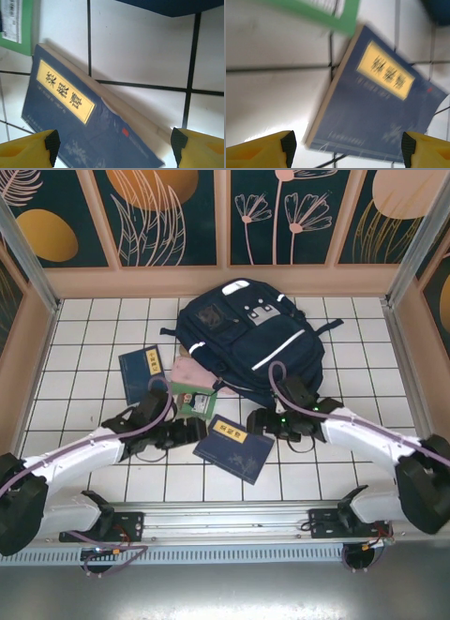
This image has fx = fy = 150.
Gripper needs to face the tiles at (x=352, y=164). What's the shift across and up/down (inches)? Roughly is fine. Answer in a sentence.
For the TCP to aim directly at the tiles at (x=352, y=164), the required in-plane correction is 0 in right and 4 in down.
From the tips of the fingers, how far forward along the approach axis is the tiles at (x=352, y=164) (inches)? Roughly is fine. Answer in a sentence.
To be level with the tiles at (x=352, y=164), the gripper must still advance 2 in.
